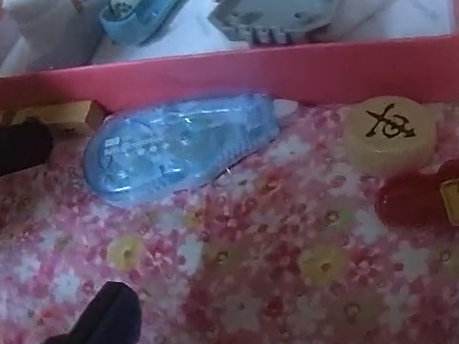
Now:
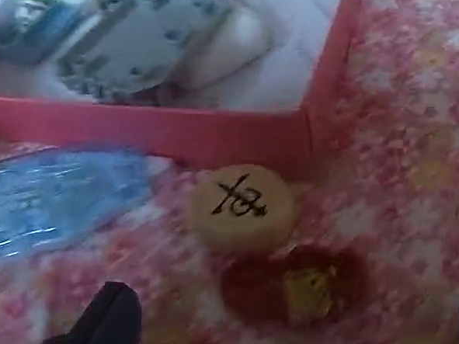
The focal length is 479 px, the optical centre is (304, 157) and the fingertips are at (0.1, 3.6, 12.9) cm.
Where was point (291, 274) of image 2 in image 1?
[448, 183]
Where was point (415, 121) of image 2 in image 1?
out of view
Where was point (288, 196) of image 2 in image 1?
[430, 122]
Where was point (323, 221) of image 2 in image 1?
out of view
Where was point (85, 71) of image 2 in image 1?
[243, 21]
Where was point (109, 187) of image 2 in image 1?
[238, 129]
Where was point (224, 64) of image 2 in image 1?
[362, 10]
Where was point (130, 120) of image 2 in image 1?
[283, 61]
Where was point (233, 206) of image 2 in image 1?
[384, 129]
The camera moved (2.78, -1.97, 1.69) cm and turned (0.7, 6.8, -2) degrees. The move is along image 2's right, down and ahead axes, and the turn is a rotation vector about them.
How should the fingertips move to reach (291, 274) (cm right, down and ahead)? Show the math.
Same point in image 1: (448, 183)
Lens distortion: small
Corrected for the turn = (448, 183) rotated by (-0.7, -6.8, 2) degrees = (387, 192)
Parallax in x = 387 - 291 = 96 px
Pixels from centre = 387 - 304 = 83 px
Depth = (focal length * move right - pixels from centre * move ahead) / parallax = (479 * 2.78 - 83 * 1.69) / 96 = (1331.62 - 140.27) / 96 = 1191.35 / 96 = 12.4 cm
Right of the camera = (x - centre x) * depth / focal length = (291 - 304) * 12.4 / 479 = -0.3 cm
Down from the camera = (y - centre y) * depth / focal length = (274 - 157) * 12.4 / 479 = 3.0 cm
From the fingertips = (right, down, depth) - fingertips = (-0.3, 3.0, 12.4) - (0.1, 3.6, 12.9) = (-0.4, -0.6, -0.5) cm
Is that point where the fingertips would close? yes
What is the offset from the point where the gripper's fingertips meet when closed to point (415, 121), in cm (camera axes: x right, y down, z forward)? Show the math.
Same point in image 1: out of view, so can't triangulate
Estimated depth ~ 16.7 cm
Right of the camera = (x - centre x) * depth / focal length = (415 - 304) * 16.7 / 479 = 3.9 cm
Down from the camera = (y - centre y) * depth / focal length = (121 - 157) * 16.7 / 479 = -1.3 cm
From the fingertips = (right, down, depth) - fingertips = (3.9, -1.3, 16.7) - (0.1, 3.6, 12.9) = (3.8, -4.9, 3.8) cm
Is that point where the fingertips would close? no
